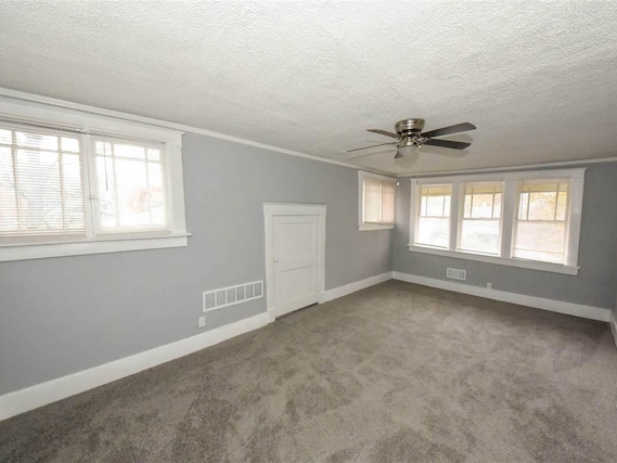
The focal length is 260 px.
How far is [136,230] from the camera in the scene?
8.48ft

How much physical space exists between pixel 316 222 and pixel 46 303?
10.4 ft

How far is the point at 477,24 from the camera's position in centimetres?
113

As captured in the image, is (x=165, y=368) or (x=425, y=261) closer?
(x=165, y=368)

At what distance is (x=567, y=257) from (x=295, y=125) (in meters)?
4.68

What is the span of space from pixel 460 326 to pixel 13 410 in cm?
467

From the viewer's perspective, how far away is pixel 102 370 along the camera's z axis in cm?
246

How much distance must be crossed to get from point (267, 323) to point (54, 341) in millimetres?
2138

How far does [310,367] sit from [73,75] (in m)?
3.03

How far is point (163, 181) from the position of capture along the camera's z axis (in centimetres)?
272

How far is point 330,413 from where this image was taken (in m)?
2.07

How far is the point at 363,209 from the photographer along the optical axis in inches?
201

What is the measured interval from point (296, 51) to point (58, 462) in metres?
2.91

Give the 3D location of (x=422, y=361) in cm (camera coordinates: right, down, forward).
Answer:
(125, 141, 275)

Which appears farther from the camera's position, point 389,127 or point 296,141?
point 296,141

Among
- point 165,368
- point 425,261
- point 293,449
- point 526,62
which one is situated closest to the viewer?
point 526,62

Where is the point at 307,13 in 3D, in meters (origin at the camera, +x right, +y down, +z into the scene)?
(0.00, -0.93, 1.10)

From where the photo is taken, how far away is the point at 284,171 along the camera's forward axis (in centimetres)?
371

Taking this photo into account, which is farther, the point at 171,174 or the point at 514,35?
the point at 171,174

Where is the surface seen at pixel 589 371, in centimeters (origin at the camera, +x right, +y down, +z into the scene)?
(288, 143, 252)

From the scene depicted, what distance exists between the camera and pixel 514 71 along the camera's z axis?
148 cm

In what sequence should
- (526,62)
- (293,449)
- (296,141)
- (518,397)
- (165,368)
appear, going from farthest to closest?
(296,141) → (165,368) → (518,397) → (293,449) → (526,62)

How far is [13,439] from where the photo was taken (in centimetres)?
190
